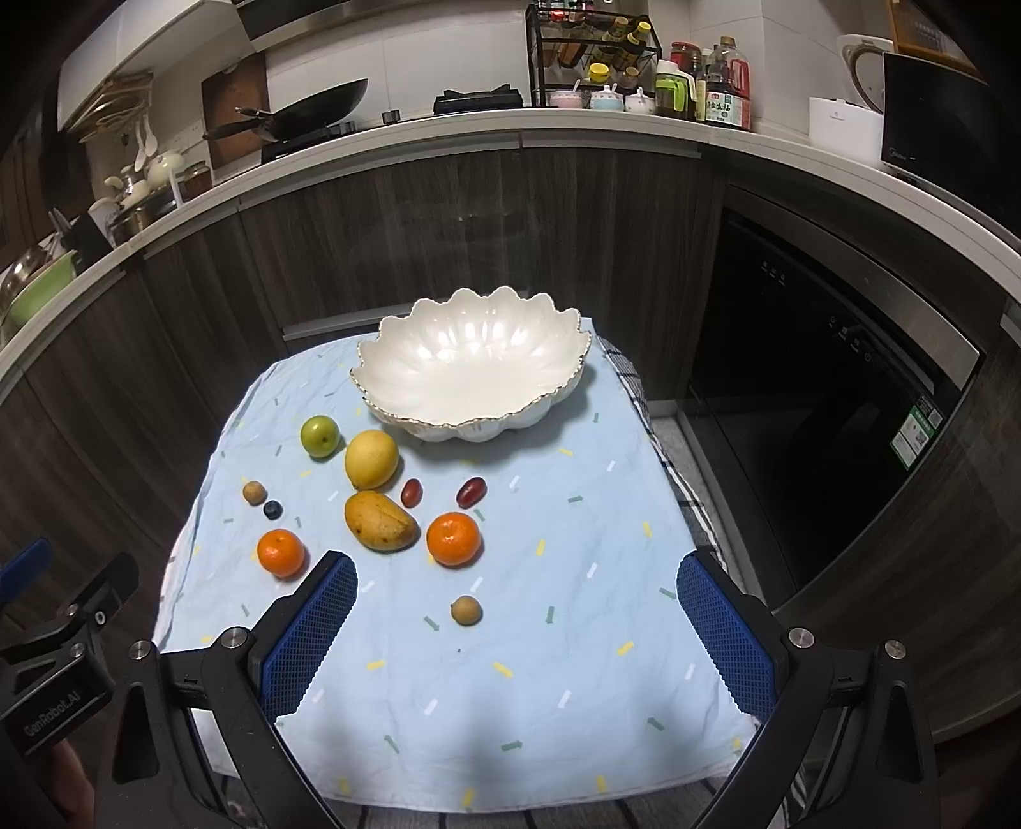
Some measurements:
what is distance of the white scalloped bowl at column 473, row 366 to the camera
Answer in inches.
Roughly 20.5 inches.
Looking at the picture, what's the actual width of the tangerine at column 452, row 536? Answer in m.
0.046 meters
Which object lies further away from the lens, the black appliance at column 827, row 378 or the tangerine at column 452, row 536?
The black appliance, it's more distant.
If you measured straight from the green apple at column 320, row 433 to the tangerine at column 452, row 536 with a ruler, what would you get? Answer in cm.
approx 20.9 centimeters
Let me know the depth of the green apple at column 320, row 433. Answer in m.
About 0.404 meters from the camera.
